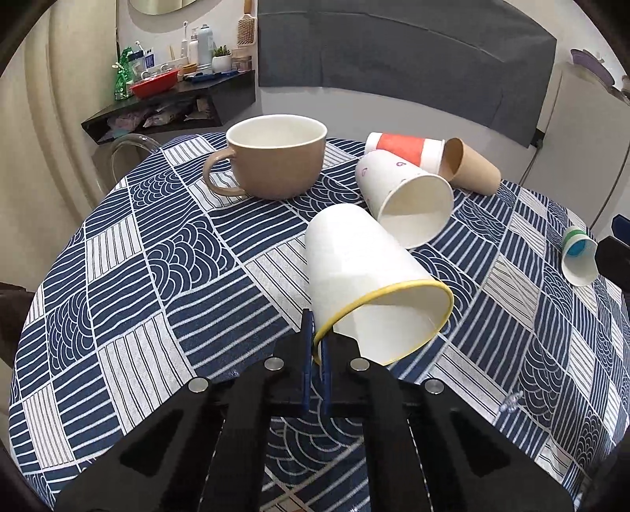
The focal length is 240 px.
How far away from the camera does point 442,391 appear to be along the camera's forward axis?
0.201ft

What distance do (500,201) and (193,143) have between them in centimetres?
50.8

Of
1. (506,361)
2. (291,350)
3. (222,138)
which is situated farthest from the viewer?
(222,138)

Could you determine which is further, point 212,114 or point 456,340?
point 212,114

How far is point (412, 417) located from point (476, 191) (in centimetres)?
33.9

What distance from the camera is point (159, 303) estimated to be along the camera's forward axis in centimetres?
15.5

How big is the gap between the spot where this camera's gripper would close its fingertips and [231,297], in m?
0.069

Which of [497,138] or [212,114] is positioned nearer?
[212,114]

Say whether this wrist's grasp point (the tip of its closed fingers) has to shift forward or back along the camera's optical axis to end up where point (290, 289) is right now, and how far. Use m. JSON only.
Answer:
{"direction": "forward", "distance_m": 0.045}

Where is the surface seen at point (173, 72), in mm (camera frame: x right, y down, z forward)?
(-433, -566, 488)

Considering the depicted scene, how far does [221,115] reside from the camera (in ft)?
1.892

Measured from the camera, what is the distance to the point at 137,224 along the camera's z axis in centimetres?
20.9

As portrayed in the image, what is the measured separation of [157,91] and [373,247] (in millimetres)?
811

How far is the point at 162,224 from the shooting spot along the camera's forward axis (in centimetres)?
21.1

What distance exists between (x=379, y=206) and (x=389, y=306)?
73 mm

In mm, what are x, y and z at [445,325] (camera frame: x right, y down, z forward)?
(100, 52, 161)

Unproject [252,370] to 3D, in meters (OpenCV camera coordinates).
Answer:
(-0.021, 0.038, 0.073)

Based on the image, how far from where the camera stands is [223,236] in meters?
0.205

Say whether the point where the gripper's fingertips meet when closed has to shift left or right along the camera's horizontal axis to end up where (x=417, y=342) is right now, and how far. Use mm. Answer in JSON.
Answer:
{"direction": "right", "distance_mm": 64}

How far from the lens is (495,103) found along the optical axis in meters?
0.589

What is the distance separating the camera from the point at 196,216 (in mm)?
219

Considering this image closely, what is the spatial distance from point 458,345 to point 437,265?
7.7cm

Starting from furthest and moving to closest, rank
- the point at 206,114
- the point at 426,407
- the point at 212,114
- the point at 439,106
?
the point at 439,106
the point at 206,114
the point at 212,114
the point at 426,407

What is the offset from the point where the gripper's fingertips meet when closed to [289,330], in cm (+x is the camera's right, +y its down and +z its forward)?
(-1.6, 1.4, 2.4)

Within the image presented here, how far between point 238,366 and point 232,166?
0.566ft

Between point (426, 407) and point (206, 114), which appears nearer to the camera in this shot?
point (426, 407)

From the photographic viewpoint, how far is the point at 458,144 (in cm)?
26.0
